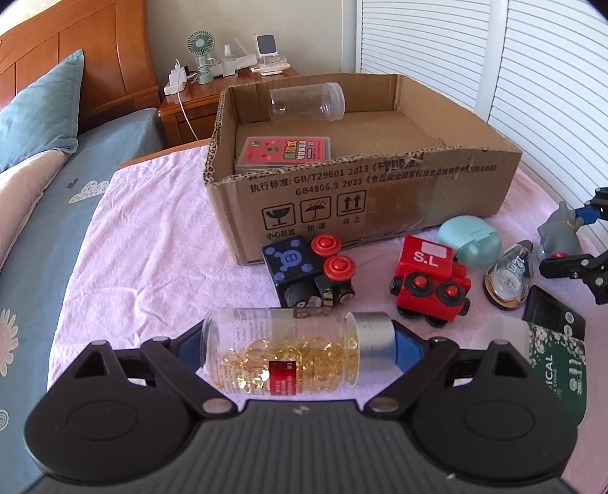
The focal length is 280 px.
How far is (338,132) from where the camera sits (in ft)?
1.046

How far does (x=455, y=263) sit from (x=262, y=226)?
133 millimetres

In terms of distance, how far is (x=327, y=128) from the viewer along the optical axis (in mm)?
330

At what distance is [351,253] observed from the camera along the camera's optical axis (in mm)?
212

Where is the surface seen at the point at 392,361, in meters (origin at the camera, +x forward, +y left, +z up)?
(0.114, -0.040, -0.046)

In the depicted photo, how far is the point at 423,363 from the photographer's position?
0.078 meters

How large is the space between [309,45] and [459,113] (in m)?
1.069

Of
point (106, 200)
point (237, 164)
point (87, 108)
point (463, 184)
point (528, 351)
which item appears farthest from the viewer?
point (87, 108)

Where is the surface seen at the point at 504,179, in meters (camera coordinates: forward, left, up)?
(0.192, -0.177, 0.066)

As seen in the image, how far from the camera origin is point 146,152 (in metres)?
0.629

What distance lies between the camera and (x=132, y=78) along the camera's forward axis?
0.714 meters

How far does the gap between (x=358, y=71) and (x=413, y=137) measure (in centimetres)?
102.9

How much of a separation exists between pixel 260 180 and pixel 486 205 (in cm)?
19.9

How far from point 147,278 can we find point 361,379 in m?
0.179

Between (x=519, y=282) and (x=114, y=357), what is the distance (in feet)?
0.822

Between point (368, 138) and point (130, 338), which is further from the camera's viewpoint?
point (368, 138)

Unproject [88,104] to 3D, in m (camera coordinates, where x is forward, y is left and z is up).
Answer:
(0.707, 0.779, 0.553)

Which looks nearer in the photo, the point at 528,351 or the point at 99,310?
the point at 528,351

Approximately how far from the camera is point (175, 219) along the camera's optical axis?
9.89 inches

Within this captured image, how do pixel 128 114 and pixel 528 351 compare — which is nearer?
pixel 528 351

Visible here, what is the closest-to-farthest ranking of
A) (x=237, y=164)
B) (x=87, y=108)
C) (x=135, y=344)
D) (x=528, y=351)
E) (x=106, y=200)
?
(x=528, y=351)
(x=135, y=344)
(x=237, y=164)
(x=106, y=200)
(x=87, y=108)

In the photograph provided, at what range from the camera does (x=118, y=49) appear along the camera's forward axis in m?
0.620

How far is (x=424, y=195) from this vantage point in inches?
7.47
